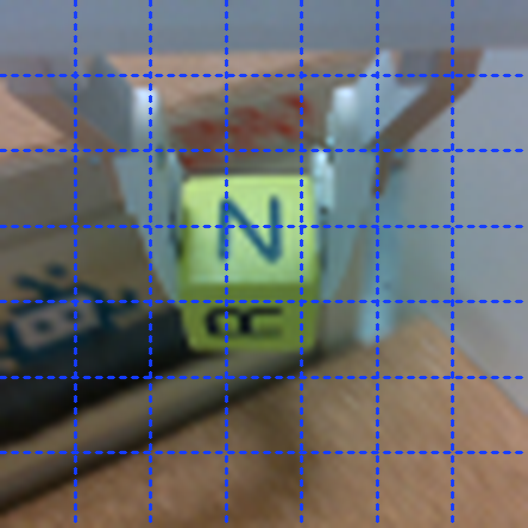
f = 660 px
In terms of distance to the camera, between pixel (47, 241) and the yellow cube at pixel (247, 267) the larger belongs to pixel (47, 241).
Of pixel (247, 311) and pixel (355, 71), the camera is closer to pixel (247, 311).
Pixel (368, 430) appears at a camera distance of eighteen inches.
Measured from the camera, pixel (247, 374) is nineteen inches away.
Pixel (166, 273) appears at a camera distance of seven inches.
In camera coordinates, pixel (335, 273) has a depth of eight inches.
